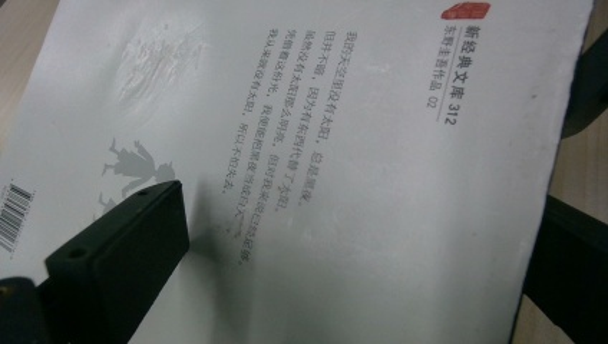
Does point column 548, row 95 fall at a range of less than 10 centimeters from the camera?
Yes
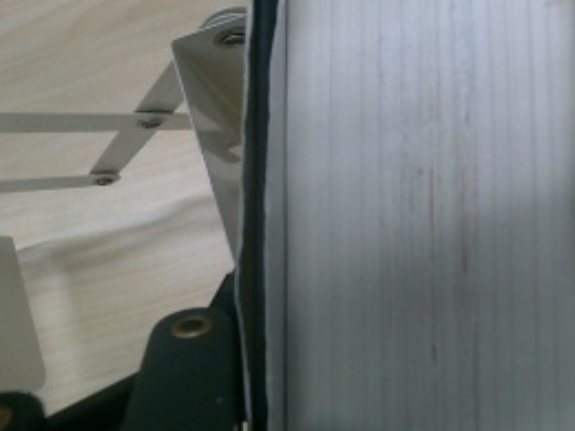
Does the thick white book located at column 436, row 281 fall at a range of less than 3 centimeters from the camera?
No
